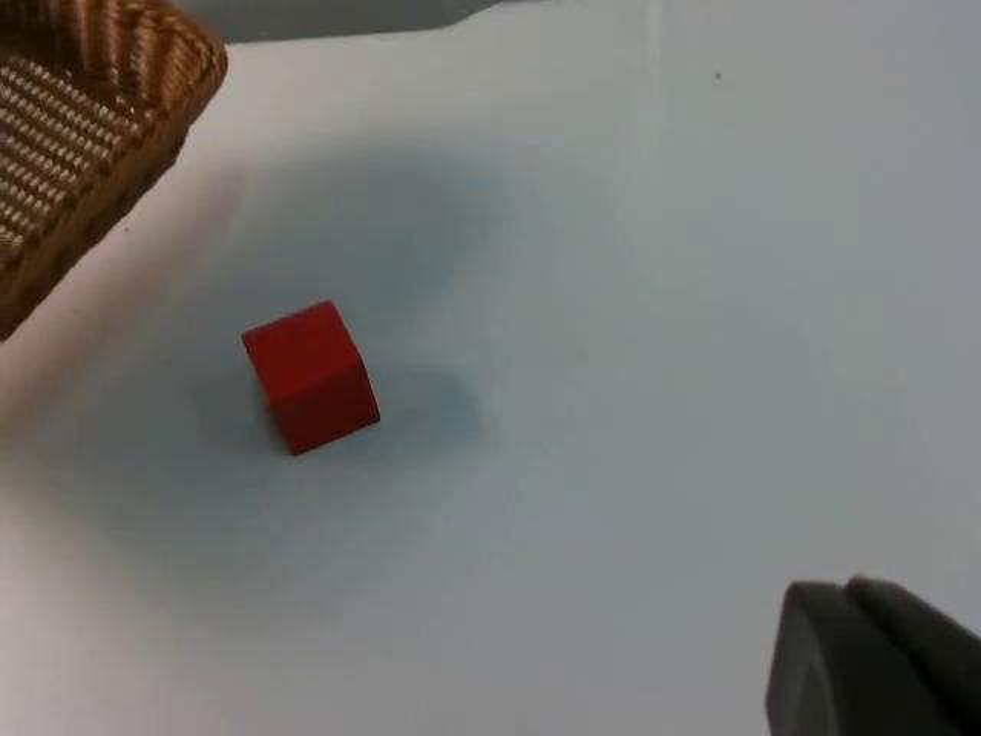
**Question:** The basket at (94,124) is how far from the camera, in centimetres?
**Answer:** 51.6 centimetres

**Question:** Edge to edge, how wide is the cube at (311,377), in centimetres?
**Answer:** 4.8 centimetres

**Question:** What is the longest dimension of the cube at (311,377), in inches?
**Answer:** 2.7 inches

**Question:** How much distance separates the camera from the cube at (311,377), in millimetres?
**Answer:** 450 millimetres

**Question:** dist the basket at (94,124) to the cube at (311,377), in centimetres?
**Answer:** 20.2 centimetres

